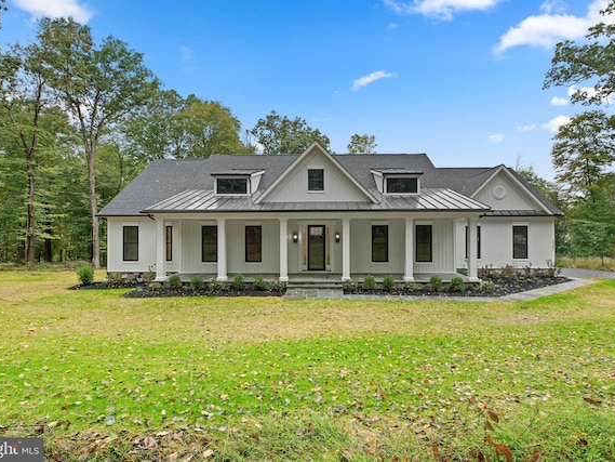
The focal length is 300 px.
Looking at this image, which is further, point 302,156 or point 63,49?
point 63,49

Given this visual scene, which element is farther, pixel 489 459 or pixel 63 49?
pixel 63 49

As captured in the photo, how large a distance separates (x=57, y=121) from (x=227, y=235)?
19855 millimetres

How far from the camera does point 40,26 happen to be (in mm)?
19790

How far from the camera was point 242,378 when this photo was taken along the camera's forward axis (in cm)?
445

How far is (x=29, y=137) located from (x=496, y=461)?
31.1 meters

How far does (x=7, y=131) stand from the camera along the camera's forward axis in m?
21.9

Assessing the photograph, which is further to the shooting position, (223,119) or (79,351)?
(223,119)

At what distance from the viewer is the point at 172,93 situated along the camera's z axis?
31.1 m

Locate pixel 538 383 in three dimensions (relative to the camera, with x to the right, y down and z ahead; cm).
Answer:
(330, 217, 422)

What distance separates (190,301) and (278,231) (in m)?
5.21

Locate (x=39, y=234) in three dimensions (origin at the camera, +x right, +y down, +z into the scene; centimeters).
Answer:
(-1910, 24, 2206)

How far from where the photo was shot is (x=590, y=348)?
5691 mm

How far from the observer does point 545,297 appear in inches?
426

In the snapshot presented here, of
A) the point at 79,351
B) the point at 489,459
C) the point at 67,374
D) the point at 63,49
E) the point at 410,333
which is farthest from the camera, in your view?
the point at 63,49

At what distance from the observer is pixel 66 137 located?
2585 cm

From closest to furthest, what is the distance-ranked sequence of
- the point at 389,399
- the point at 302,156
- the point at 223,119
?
1. the point at 389,399
2. the point at 302,156
3. the point at 223,119

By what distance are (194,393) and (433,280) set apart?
10150 millimetres

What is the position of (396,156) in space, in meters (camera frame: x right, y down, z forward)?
(5.29, -4.43, 17.84)

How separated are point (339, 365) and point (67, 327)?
22.3 ft

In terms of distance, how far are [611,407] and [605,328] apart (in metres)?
5.03

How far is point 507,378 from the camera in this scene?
4.40 metres

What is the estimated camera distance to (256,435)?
9.89 ft
